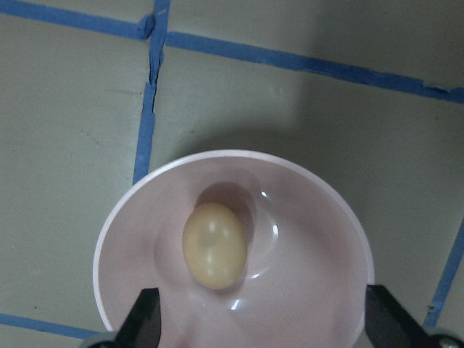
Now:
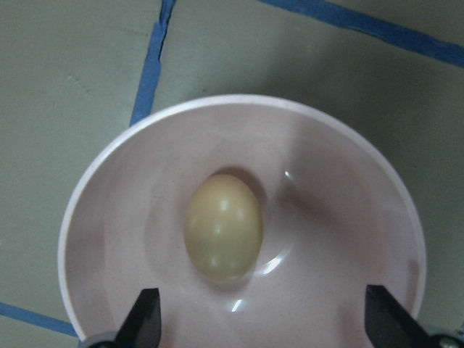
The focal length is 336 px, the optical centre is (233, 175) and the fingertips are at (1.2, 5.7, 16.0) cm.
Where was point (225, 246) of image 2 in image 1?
[218, 258]
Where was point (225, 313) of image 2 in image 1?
[228, 311]
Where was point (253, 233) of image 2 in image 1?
[238, 246]
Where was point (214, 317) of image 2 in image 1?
[220, 316]
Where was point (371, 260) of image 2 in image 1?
[338, 259]
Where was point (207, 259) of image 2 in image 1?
[205, 270]
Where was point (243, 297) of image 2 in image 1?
[240, 297]
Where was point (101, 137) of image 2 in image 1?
[112, 178]
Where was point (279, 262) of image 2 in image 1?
[266, 265]
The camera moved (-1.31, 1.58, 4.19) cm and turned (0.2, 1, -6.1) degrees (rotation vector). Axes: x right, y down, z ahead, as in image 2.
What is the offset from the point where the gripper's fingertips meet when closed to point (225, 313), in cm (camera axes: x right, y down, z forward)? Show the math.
Same point in image 1: (228, 311)
Lens distortion: small
With the camera's turn undone = (228, 311) rotated by (-0.2, -1, 6.1) degrees = (208, 311)
Shift in x = 208 - 225 = -17 px
Pixels from centre = 208 - 233 = -25 px
Depth = (focal length · move right - pixels from centre · move ahead) / shift = (336 · (-1.31) - (-25) · 4.19) / (-17) = (-440.16 - (-104.75)) / (-17) = -335.41 / (-17) = 19.7 cm
Right of the camera = (x - centre x) · depth / focal length = (225 - 233) · 19.7 / 336 = -0.5 cm
Down from the camera = (y - centre y) · depth / focal length = (313 - 175) · 19.7 / 336 = 8.1 cm
From the fingertips = (right, down, depth) - fingertips = (-0.5, 8.1, 19.7) - (1.2, 5.7, 16.0) = (-1.7, 2.4, 3.7) cm
Between the fingers? no
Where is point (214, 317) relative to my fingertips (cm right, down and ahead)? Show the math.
Same point in image 1: (220, 316)
Lens distortion: small
With the camera's turn undone = (220, 316) rotated by (-0.2, -1, 6.1) degrees = (199, 315)
Shift in x = 199 - 214 = -15 px
Pixels from centre = 199 - 233 = -34 px
Depth = (focal length · move right - pixels from centre · move ahead) / shift = (336 · (-1.31) - (-34) · 4.19) / (-15) = (-440.16 - (-142.46)) / (-15) = -297.7 / (-15) = 19.8 cm
Right of the camera = (x - centre x) · depth / focal length = (214 - 233) · 19.8 / 336 = -1.1 cm
Down from the camera = (y - centre y) · depth / focal length = (317 - 175) · 19.8 / 336 = 8.4 cm
From the fingertips = (right, down, depth) - fingertips = (-1.1, 8.4, 19.8) - (1.2, 5.7, 16.0) = (-2.3, 2.7, 3.8) cm
Between the fingers? no
